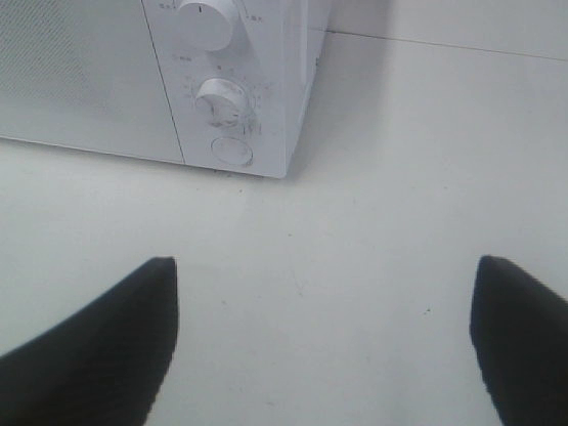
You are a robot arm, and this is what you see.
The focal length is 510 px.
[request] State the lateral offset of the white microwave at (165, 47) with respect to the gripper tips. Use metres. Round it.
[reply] 0.11 left
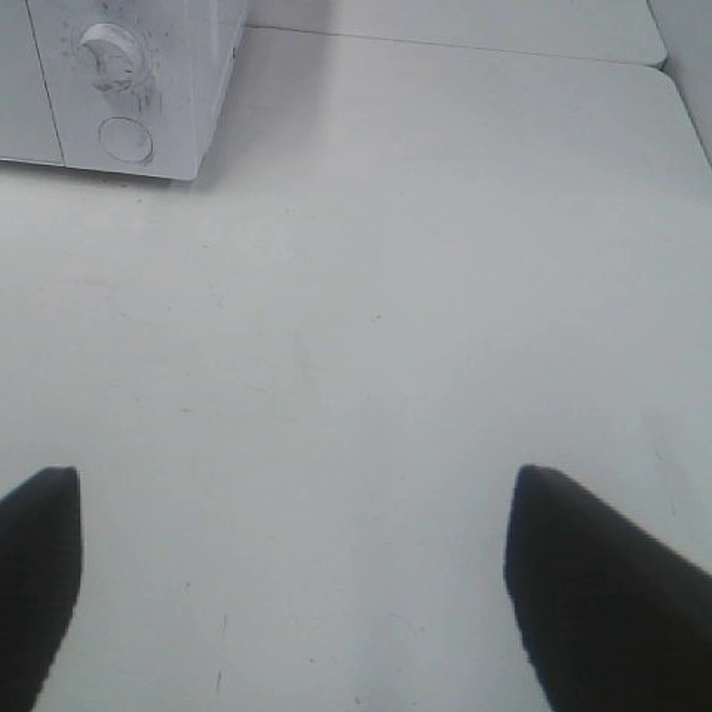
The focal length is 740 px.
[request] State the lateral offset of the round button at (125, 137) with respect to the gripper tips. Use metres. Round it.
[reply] 0.11 left
